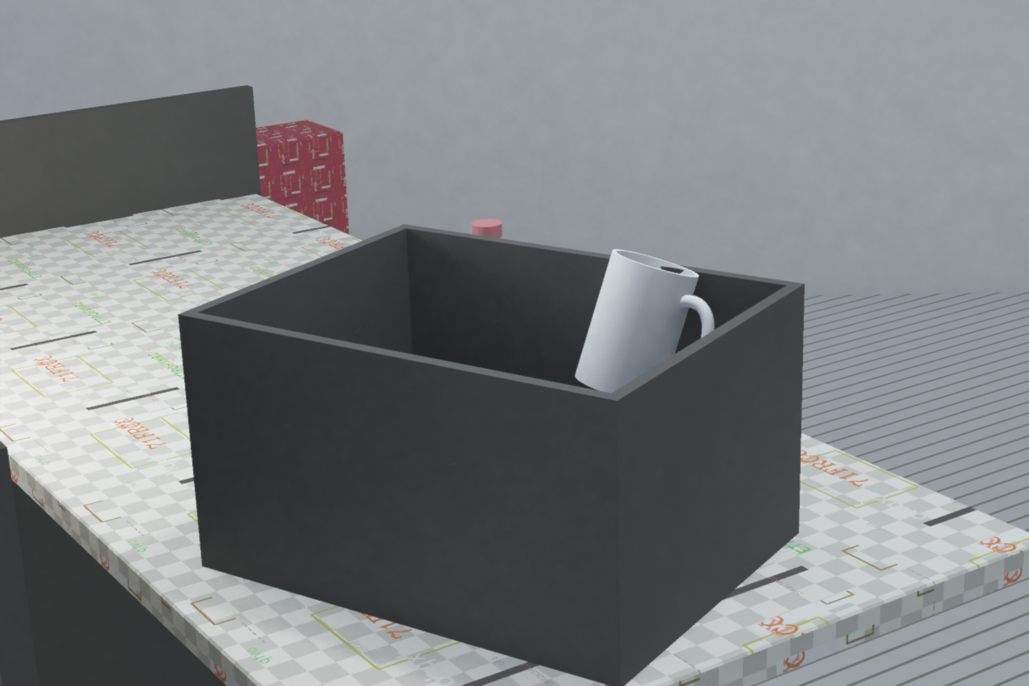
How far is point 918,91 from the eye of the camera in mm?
4823

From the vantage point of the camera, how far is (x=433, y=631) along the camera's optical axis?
1.38 m

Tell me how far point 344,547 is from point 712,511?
0.28 m

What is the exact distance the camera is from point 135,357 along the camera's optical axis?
2.01 m

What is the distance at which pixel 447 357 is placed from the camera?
1671 millimetres

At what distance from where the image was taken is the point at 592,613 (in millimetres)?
1287

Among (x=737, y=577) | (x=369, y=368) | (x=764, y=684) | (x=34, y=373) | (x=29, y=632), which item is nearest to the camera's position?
(x=29, y=632)

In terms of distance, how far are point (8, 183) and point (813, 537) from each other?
1408 mm

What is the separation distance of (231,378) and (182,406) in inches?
18.04

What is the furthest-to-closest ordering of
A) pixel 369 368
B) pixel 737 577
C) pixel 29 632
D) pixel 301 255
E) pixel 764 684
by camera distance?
pixel 764 684 > pixel 301 255 > pixel 737 577 > pixel 369 368 > pixel 29 632

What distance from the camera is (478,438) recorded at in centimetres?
129.8

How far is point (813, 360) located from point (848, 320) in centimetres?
33.0

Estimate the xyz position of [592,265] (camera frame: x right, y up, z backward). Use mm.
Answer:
(67, 66, -1552)

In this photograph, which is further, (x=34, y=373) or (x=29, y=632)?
(x=34, y=373)

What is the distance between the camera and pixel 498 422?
1.28m

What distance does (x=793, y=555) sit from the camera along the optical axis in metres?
1.49

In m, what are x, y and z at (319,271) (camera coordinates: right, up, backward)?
(-0.167, 0.061, -1.556)

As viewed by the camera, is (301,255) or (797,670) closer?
(301,255)

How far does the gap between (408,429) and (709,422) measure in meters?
0.22

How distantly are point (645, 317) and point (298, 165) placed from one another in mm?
2543

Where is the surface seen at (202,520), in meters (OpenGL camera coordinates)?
(-0.255, -0.145, -1.485)

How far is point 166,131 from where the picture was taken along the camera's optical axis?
259.9cm
